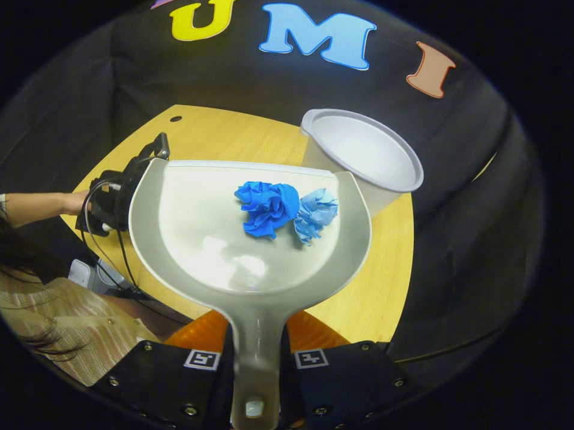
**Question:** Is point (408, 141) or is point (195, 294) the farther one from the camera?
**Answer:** point (408, 141)

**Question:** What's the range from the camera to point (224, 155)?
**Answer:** 56.2 cm

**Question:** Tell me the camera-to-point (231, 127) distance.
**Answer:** 65.0 cm

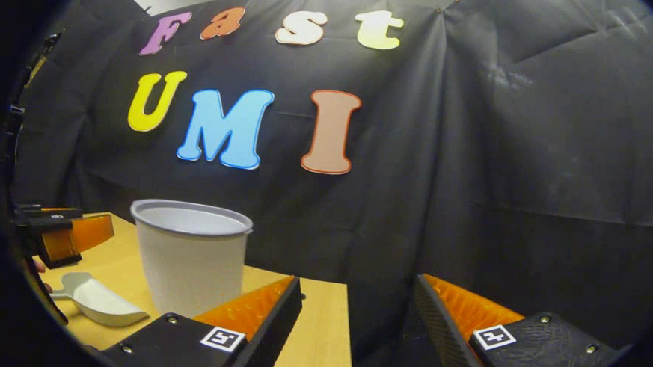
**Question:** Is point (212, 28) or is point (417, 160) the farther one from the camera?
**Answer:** point (212, 28)

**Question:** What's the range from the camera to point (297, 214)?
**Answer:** 73.2 cm

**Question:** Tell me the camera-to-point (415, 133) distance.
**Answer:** 66.4 cm

